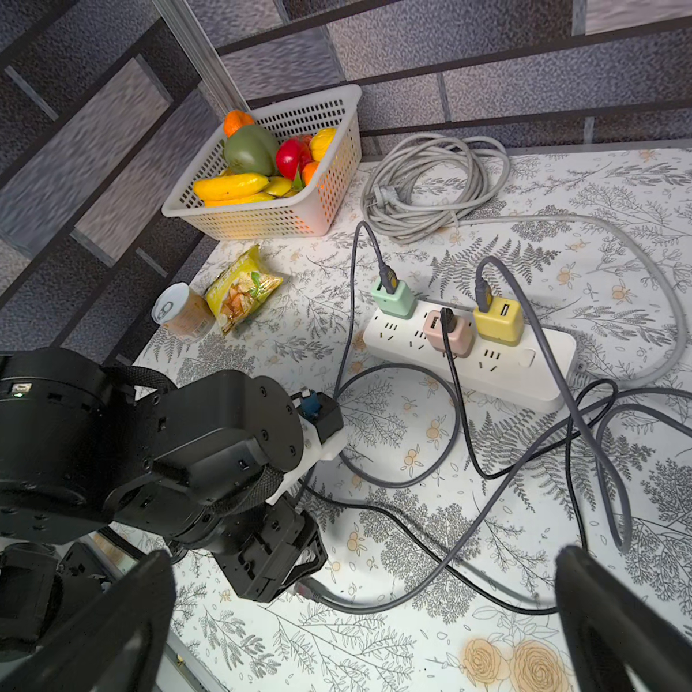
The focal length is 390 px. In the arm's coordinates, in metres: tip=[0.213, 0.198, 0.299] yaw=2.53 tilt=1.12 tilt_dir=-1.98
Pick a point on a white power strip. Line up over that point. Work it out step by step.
White power strip: pixel (477, 356)
Going straight down, the gripper lands at: (498, 625)
Offset right in the picture ≈ 0.025 m (measured in the arm's xy plane; from this camera angle, the point appears left of the landing spot)
Offset up in the picture ≈ 0.218 m
Picture right, in the arm's axes = (cos(yaw), sin(yaw)) = (cos(2.53), sin(2.53)) = (-0.819, 0.574)
Picture up, in the arm's axes = (-sin(yaw), cos(yaw)) = (-0.574, -0.819)
Move = offset right × picture right + offset up × picture up = 0.025 × (-0.819, 0.574) + 0.218 × (-0.574, -0.819) = (-0.146, -0.164) m
Target = tip + move = (0.213, 0.198) + (-0.146, -0.164) = (0.067, 0.034) m
Length of the move = √((-0.146)² + (-0.164)²) = 0.220 m
Lined up before moving (within 0.02 m)? 0.220 ≥ 0.02, so no
